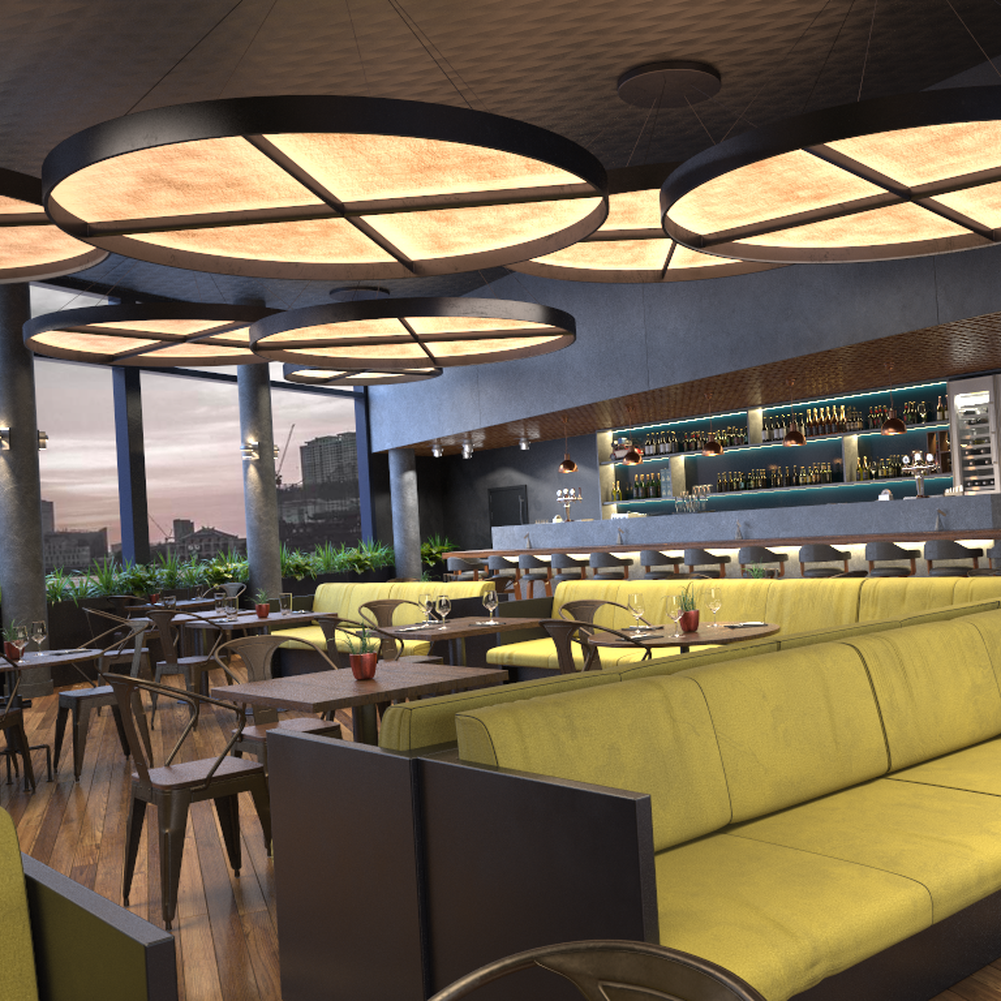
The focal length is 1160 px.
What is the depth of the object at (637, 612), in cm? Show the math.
Edges: (635, 593), (637, 632)
Actual size ~ 21.1 cm
Size in the image = sqrt((637 - 635)**2 + (632 - 593)**2) = 39 px
Distance = focal length * actual size / size in the image = 1160 * 21.1 / 39 = 627.6 cm
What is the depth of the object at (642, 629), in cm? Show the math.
Edges: (621, 629), (664, 629)
Actual size ~ 23.4 cm
Size in the image = 664 - 621 = 43 px
Distance = focal length * actual size / size in the image = 1160 * 23.4 / 43 = 631.3 cm
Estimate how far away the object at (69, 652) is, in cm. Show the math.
Edges: (41, 652), (98, 652)
Actual size ~ 35.4 cm
Size in the image = 98 - 41 = 57 px
Distance = focal length * actual size / size in the image = 1160 * 35.4 / 57 = 720.4 cm
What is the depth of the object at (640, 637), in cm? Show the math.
Edges: (622, 635), (663, 637)
Actual size ~ 20.9 cm
Size in the image = sqrt((663 - 622)**2 + (637 - 635)**2) = 41 px
Distance = focal length * actual size / size in the image = 1160 * 20.9 / 41 = 591.3 cm
